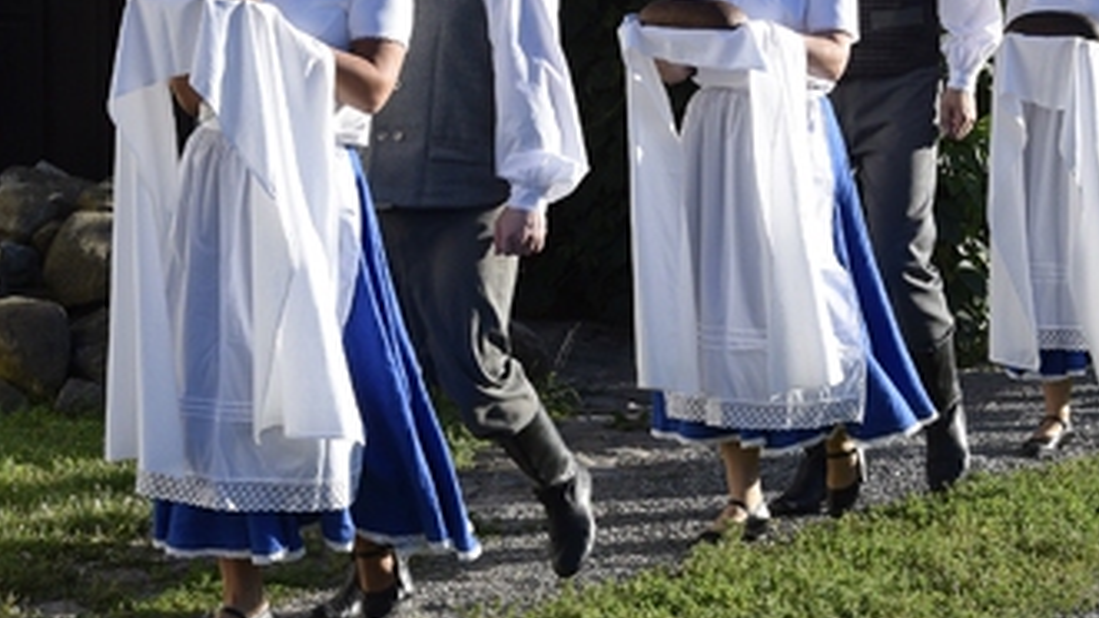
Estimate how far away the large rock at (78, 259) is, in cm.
1025.0
